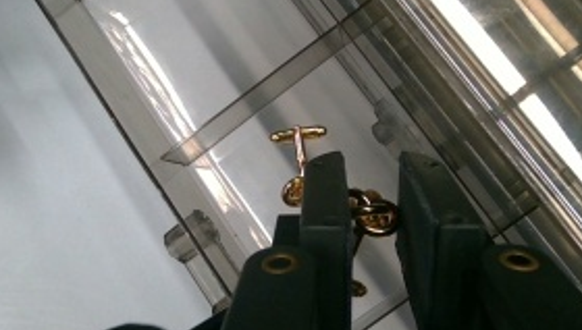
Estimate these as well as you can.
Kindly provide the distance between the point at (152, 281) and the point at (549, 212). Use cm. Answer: 17.8
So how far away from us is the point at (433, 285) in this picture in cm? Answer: 7.3
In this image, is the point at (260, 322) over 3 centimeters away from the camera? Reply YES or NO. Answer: YES
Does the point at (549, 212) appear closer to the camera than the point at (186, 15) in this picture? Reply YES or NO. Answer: YES
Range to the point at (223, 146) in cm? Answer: 22.0
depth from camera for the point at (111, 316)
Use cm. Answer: 22.1
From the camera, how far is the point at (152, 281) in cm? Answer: 22.0
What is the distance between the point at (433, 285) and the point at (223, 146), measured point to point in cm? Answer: 16.0
